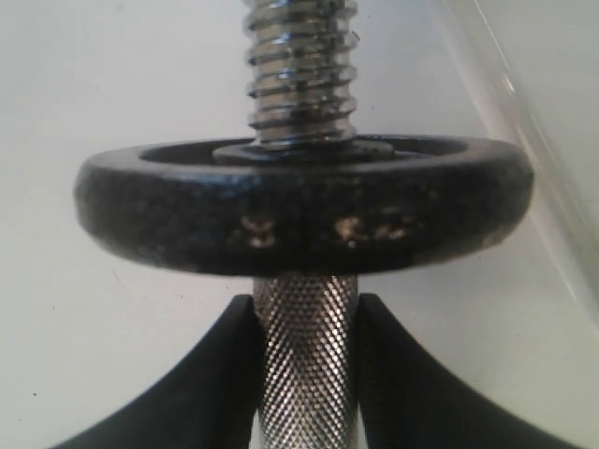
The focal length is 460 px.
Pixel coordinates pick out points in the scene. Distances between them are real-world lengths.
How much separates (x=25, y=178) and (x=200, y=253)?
0.685 ft

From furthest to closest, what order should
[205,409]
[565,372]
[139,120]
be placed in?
[139,120], [565,372], [205,409]

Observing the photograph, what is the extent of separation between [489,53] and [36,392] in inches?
9.87

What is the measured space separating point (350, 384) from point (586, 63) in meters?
0.15

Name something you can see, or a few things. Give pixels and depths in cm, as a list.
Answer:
- dumbbell bar [305,365]: 9.2 cm

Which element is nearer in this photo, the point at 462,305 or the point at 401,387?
the point at 401,387

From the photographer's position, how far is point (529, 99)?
0.18m

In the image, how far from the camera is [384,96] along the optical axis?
0.630 ft

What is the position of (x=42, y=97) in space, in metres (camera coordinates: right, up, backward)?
(-0.128, 0.053, -0.233)

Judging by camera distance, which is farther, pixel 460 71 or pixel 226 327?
pixel 460 71

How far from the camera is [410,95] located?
189 millimetres

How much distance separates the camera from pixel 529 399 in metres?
0.17

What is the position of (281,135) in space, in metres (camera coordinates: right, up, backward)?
(-0.003, 0.014, -0.092)

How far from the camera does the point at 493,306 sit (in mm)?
176

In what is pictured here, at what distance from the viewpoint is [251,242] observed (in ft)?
0.20

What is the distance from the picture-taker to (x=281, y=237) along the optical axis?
0.197 ft

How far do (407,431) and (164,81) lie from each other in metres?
0.19

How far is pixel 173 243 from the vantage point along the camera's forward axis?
65mm
